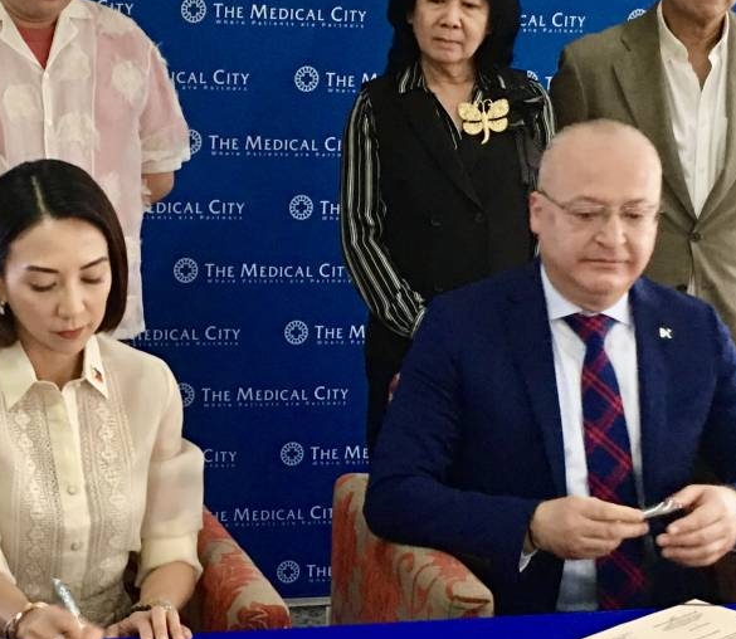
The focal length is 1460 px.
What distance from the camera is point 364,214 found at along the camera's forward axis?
121 inches

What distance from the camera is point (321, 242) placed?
13.1 feet

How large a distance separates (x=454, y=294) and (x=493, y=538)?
43 centimetres

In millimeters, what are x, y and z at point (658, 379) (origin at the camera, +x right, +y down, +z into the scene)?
(427, 89, 2201)

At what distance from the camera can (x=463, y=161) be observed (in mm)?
3048

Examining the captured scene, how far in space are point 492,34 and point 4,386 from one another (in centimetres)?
152

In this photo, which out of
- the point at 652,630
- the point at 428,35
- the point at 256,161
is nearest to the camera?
the point at 652,630

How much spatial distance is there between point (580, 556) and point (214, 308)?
6.99 feet

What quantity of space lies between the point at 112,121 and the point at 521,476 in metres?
1.44

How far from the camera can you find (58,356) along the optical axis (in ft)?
6.52

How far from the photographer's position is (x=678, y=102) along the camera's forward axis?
11.2 feet

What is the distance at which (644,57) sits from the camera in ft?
11.1

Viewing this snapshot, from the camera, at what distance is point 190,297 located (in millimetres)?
3904

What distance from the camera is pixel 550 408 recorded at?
7.08 ft

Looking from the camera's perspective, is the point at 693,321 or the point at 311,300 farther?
the point at 311,300

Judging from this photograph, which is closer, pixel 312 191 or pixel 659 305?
pixel 659 305

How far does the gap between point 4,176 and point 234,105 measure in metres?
1.90

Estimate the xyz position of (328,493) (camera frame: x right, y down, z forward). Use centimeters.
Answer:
(-11, 49, 409)

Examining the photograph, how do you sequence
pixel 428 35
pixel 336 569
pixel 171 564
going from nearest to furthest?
pixel 171 564
pixel 336 569
pixel 428 35

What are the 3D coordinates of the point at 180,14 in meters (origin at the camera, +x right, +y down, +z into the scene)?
(-0.49, -0.79, 3.76)

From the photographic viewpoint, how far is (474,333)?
7.26 ft

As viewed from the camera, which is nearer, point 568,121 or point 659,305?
point 659,305

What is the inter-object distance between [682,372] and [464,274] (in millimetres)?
891
